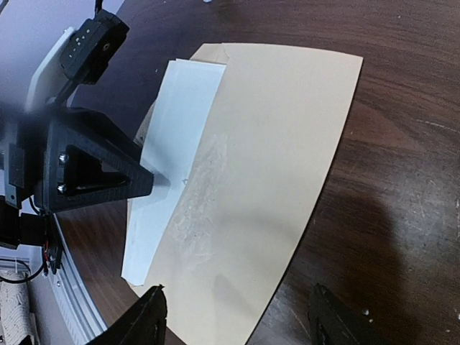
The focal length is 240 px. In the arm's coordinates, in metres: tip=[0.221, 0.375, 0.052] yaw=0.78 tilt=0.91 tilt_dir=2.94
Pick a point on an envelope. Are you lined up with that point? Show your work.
Envelope: at (277, 118)
Going straight down, the gripper lands at: (278, 287)
Offset right in the picture ≈ 0.007 m
Offset up in the picture ≈ 0.098 m
Picture right, in the arm's axes = (cos(yaw), sin(yaw)) = (cos(0.78), sin(0.78)) = (0.711, 0.703)
Picture up, in the arm's axes = (-sin(yaw), cos(yaw)) = (-0.703, 0.711)
Move = offset right * picture right + offset up * picture up = 0.007 * (0.711, 0.703) + 0.098 * (-0.703, 0.711) = (-0.064, 0.075) m
Goal = tip + move = (0.221, 0.375) + (-0.064, 0.075) = (0.157, 0.450) m
Length of the move = sqrt((-0.064)^2 + 0.075^2) = 0.099 m
Lined up (within 0.02 m)? 0.099 >= 0.02, so no
